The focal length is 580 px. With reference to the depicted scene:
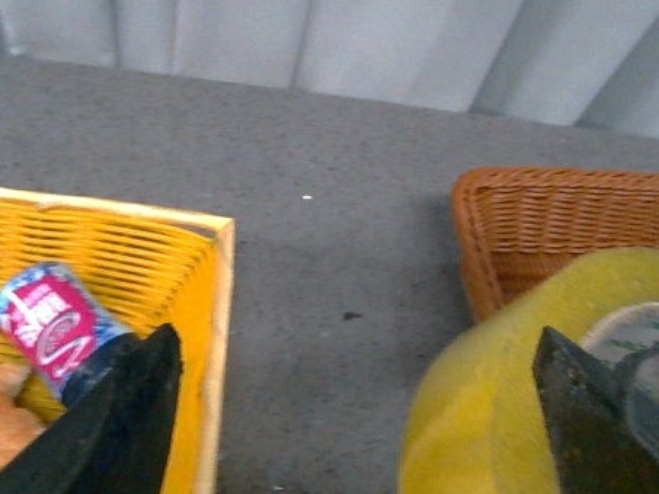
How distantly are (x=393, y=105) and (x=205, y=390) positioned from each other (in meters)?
0.346

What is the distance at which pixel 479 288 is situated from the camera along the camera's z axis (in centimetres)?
34.9

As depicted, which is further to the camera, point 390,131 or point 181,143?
point 390,131

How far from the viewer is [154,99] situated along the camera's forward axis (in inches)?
18.19

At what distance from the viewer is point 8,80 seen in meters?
0.437

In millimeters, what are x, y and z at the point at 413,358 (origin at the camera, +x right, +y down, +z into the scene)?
(55, 72, 382)

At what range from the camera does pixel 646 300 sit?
15.8 centimetres

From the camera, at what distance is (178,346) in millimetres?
97

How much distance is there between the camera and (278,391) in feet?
1.136

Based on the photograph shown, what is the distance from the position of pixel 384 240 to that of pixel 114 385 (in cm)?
36.1

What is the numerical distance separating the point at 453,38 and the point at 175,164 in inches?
9.87

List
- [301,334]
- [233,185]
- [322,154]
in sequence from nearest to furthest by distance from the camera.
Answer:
[301,334]
[233,185]
[322,154]

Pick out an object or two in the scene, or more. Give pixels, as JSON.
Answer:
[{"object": "tape", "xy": [489, 464]}]

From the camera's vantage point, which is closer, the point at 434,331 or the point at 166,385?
the point at 166,385

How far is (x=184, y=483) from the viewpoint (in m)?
0.248

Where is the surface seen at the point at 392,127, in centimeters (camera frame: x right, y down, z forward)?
(5.4, -10.5, 51.0)

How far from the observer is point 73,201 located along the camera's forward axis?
313 millimetres

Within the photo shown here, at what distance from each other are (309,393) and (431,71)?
12.15 inches
